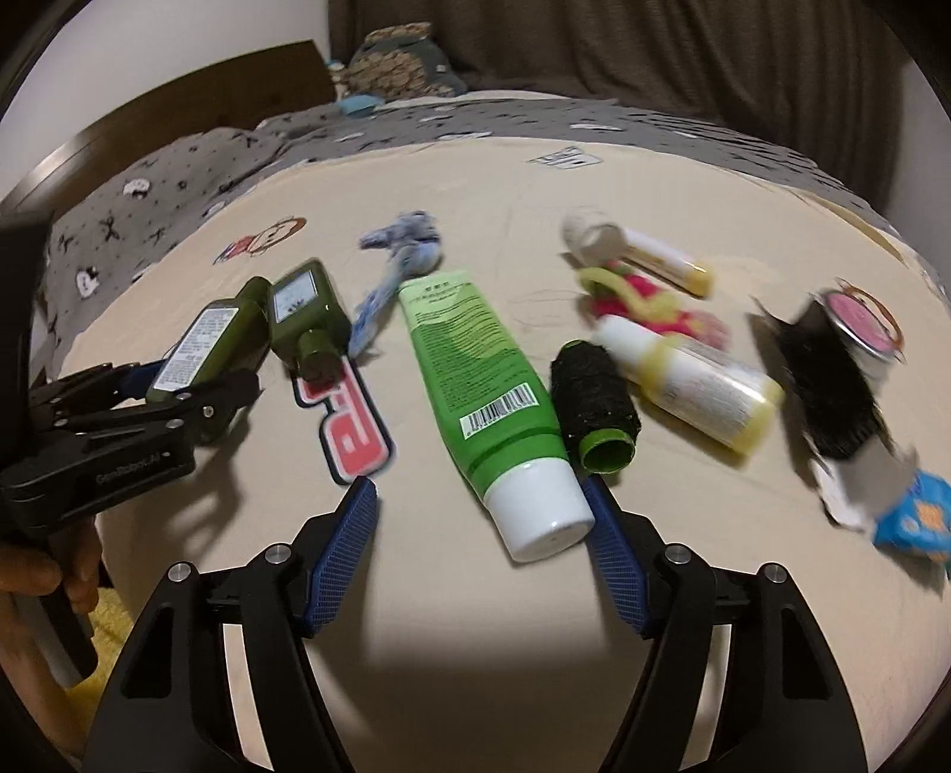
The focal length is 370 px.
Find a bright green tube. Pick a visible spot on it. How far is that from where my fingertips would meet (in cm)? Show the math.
Where the fingertips would meet: at (477, 491), depth ~ 12.9 cm
Bright green tube: at (481, 392), depth ~ 13.2 cm
Forward = object depth - fingertip depth = 13.2 - 12.9 = 0.3 cm
Right of the fingertips ~ 0.2 cm
Down from the fingertips ~ -3.6 cm
Distance = sqrt(forward**2 + right**2 + down**2) = sqrt(0.3**2 + 0.2**2 + (-3.6)**2) = 3.6 cm
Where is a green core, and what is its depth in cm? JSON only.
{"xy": [594, 405], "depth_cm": 11.2}
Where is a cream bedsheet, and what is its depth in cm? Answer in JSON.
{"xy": [475, 178], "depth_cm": 33.5}
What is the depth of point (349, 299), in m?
0.213
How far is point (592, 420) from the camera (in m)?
0.109
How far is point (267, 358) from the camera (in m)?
0.186
